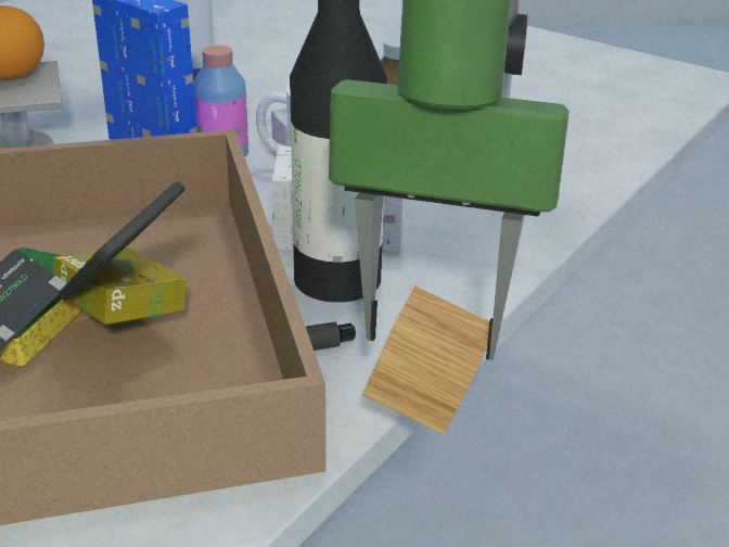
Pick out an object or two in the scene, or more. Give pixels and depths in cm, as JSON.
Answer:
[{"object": "plug", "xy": [330, 334], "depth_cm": 82.4}, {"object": "block", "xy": [429, 359], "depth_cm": 66.1}, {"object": "box", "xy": [145, 67], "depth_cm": 97.9}]

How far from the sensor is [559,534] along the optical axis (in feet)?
5.354

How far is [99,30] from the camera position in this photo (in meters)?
1.002

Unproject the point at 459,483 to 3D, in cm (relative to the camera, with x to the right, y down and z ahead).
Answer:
(15.5, 34.4, 172.6)

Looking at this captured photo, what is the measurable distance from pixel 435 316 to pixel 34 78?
616 millimetres

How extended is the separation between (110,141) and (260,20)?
0.584m

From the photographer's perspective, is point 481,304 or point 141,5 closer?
point 481,304

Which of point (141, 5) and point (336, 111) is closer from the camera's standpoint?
point (336, 111)

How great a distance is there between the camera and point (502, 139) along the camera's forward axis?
1.997ft

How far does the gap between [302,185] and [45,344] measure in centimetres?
23.4

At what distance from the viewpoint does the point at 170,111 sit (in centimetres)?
99.2

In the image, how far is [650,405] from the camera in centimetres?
190.4

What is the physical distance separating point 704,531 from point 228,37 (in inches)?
40.89

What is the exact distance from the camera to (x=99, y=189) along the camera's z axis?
99.2cm

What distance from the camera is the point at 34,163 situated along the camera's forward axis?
96.4cm

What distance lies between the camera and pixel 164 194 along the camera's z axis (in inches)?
27.29

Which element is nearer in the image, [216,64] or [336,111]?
[336,111]

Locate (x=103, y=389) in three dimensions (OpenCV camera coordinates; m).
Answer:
(-0.192, 0.085, 0.784)
